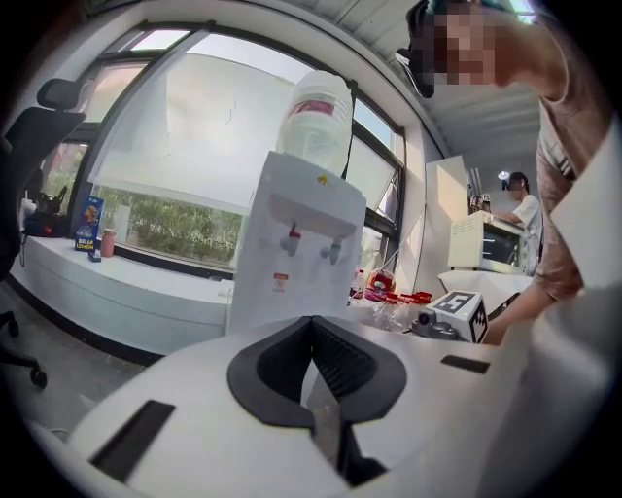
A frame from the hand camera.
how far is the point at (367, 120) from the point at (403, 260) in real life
roughly 1.64 m
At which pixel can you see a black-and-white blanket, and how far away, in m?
I don't see any black-and-white blanket in this image.
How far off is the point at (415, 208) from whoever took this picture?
Around 1.33 m.
